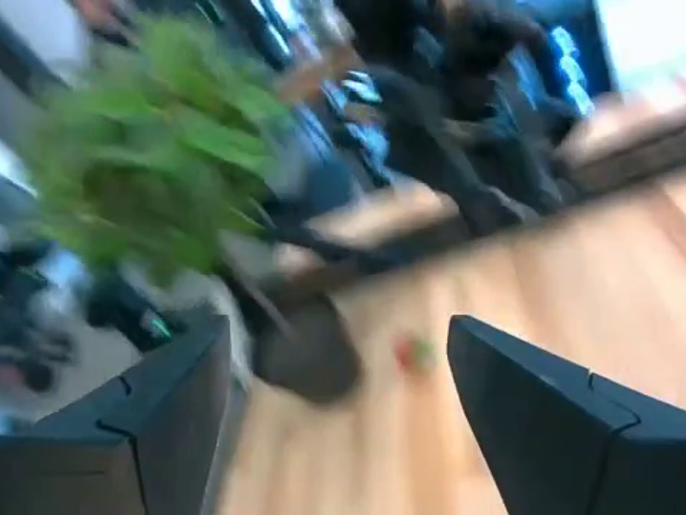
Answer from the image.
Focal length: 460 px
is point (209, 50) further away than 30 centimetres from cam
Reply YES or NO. YES
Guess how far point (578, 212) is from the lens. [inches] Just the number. 22.9
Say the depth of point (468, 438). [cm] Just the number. 45.0
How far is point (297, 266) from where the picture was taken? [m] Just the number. 0.698
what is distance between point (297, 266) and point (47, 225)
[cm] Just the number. 37.8
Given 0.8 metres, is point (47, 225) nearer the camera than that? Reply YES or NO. YES
